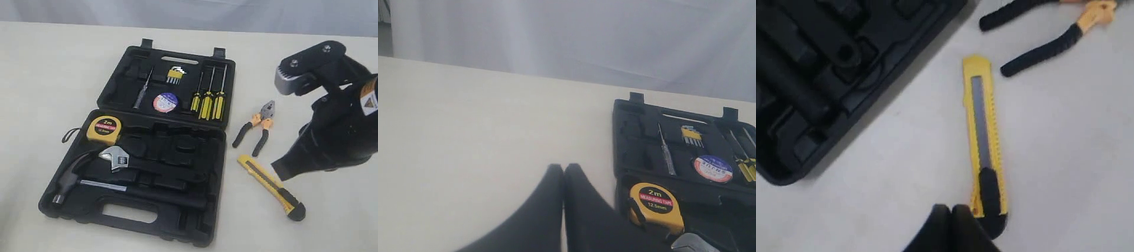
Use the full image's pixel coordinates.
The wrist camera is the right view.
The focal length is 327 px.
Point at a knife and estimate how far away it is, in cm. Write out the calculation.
Location: (985, 140)
Edge pixels: (969, 148), (1000, 145)
Span in pixels = sqrt((1000 - 969)^2 + (148 - 145)^2) = 31 px
Actual span: about 2.5 cm
Distance = focal length * actual span / span in pixels = 327 * 2.5 / 31 = 26.4 cm
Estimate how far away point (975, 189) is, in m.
0.273
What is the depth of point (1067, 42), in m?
0.265
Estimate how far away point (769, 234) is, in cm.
27.8
